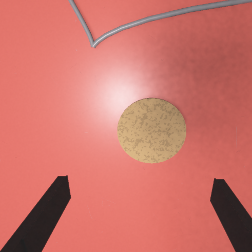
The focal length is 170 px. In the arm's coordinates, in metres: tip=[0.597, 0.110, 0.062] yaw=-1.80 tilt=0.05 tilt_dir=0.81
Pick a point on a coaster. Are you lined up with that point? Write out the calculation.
Coaster: pixel (151, 130)
Spot straight below the gripper: (146, 121)
Gap right in the picture ≈ 0.009 m
Gap up in the picture ≈ -0.014 m
Picture right, in the arm's axes = (cos(yaw), sin(yaw)) = (cos(-1.80), sin(-1.80)) = (-0.227, -0.974)
Picture up, in the arm's axes = (-sin(yaw), cos(yaw)) = (0.974, -0.227)
Move = gap right · picture right + gap up · picture up = 0.009 · (-0.227, -0.974) + (-0.014) · (0.974, -0.227) = (-0.016, -0.006) m
Target = tip + move = (0.597, 0.110) + (-0.016, -0.006) = (0.581, 0.104) m
Length of the move = √((-0.016)² + (-0.006)²) = 0.017 m
Lined up (within 0.02 m)? 0.017 < 0.02, so yes
